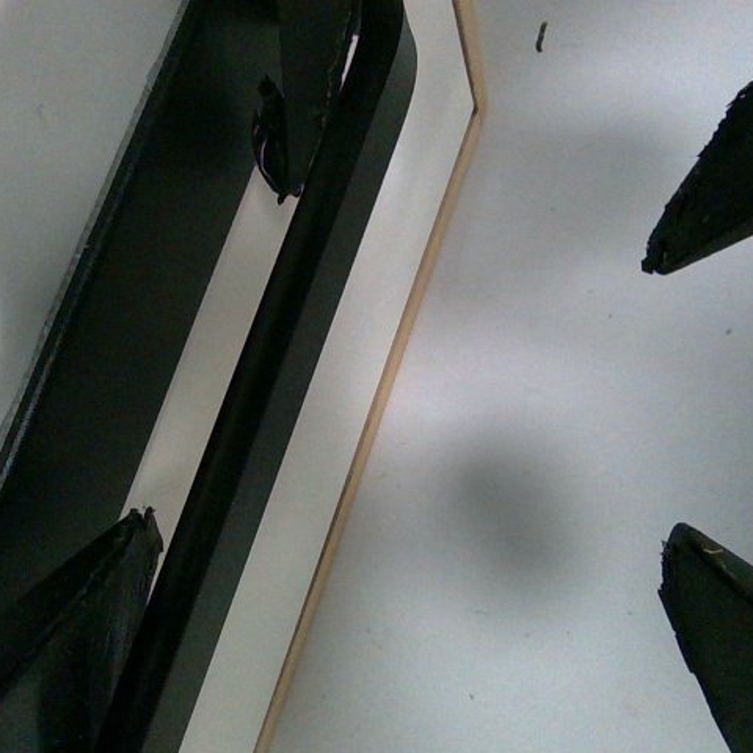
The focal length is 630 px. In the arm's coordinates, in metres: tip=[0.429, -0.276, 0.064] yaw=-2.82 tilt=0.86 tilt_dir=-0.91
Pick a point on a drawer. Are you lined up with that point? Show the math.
Drawer: at (63, 189)
Where the gripper would land if lowered straight down: (501, 544)
Offset right in the image ≈ -0.037 m
Offset up in the image ≈ 0.043 m
Image right, in the arm's axes = (cos(yaw), sin(yaw)) = (cos(-2.82), sin(-2.82)) = (-0.949, -0.316)
Image up, in the arm's axes = (-sin(yaw), cos(yaw)) = (0.316, -0.949)
Move = offset right × image right + offset up × image up = -0.037 × (-0.949, -0.316) + 0.043 × (0.316, -0.949) = (0.049, -0.029) m
Target = tip + move = (0.429, -0.276) + (0.049, -0.029) = (0.478, -0.305) m
Distance to move = √(0.049² + (-0.029)²) = 0.057 m
Lined up (within 0.02 m)? 0.057 ≥ 0.02, so no
